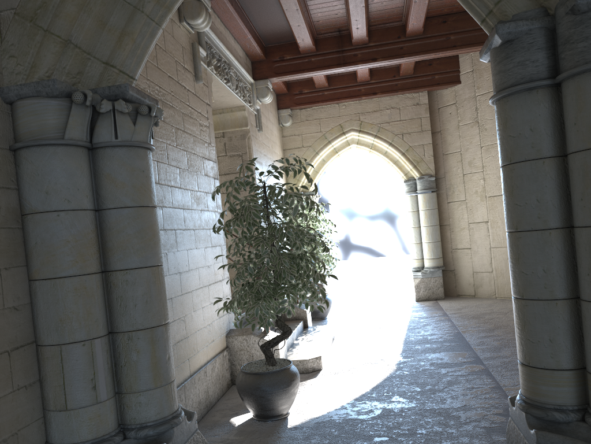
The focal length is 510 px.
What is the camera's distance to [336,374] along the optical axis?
402cm

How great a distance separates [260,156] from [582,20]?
15.0 ft

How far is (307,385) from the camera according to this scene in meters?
3.79

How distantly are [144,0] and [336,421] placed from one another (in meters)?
2.39

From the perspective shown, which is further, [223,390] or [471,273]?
[471,273]

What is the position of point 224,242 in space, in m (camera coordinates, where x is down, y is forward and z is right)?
(-0.03, 4.21, -0.59)

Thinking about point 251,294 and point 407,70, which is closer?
point 251,294

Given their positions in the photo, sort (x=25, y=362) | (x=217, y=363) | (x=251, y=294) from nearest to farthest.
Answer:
(x=25, y=362) → (x=251, y=294) → (x=217, y=363)

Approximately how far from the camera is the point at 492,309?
20.1 feet

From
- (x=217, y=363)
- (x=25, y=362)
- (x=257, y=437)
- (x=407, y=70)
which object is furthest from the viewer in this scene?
(x=407, y=70)

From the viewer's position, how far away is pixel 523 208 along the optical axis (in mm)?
1714

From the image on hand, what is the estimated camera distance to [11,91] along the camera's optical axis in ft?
5.81

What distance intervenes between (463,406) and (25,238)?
99.5 inches

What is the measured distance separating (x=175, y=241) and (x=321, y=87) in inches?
186

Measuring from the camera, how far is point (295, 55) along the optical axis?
19.1 ft

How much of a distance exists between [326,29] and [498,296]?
159 inches

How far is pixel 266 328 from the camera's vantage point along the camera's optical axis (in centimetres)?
305

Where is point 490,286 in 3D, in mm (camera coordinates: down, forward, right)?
(547, 6906, 2631)

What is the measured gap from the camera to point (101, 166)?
1905 mm

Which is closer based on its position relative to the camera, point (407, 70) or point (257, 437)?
point (257, 437)

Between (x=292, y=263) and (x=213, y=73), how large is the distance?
210 cm

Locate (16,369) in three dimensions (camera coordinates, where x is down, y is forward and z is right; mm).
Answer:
(419, 1734, -947)

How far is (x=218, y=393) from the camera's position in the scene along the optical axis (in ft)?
12.0
